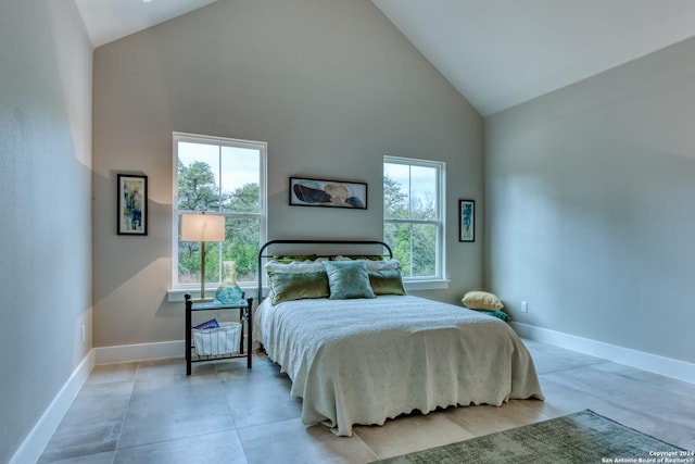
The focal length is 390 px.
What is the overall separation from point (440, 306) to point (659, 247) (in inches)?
82.9

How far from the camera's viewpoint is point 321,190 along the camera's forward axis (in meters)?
4.50

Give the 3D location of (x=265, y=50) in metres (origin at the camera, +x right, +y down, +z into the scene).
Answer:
(-0.90, -1.98, 4.29)

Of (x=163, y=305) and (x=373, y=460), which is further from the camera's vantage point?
(x=163, y=305)

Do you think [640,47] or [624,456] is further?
[640,47]

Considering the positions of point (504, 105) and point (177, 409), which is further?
point (504, 105)

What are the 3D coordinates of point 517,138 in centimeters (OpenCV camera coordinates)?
(218, -120, 505)

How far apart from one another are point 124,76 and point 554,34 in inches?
166

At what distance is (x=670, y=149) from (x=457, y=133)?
244 centimetres

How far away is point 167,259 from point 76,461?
2070 millimetres

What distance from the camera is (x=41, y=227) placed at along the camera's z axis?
2254mm

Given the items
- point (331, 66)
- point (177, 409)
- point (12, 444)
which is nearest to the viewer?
point (12, 444)

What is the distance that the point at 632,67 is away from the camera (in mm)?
3752

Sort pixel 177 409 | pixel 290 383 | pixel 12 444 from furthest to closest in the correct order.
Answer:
1. pixel 290 383
2. pixel 177 409
3. pixel 12 444

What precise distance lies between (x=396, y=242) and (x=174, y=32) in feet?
11.1

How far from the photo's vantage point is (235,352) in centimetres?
370

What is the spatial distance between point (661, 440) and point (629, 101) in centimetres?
301

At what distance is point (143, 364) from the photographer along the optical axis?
365 cm

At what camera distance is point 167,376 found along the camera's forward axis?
3.36 m

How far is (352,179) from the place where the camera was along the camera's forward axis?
4711 mm

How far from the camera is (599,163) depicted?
4062mm

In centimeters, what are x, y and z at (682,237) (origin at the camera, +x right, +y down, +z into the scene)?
(290, 5, 340)

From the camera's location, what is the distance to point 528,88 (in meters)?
4.71
